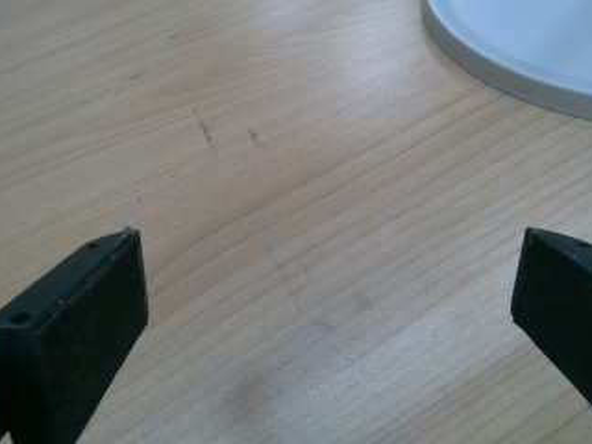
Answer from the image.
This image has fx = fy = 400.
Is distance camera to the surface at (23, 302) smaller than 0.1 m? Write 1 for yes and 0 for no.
1

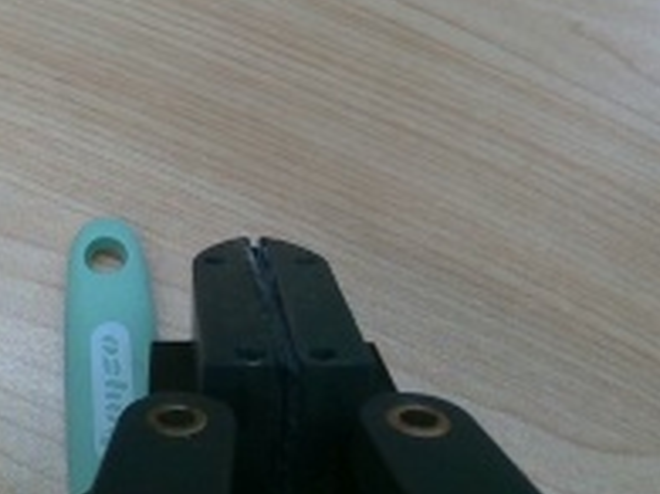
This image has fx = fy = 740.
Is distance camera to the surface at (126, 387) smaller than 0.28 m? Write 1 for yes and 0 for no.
1

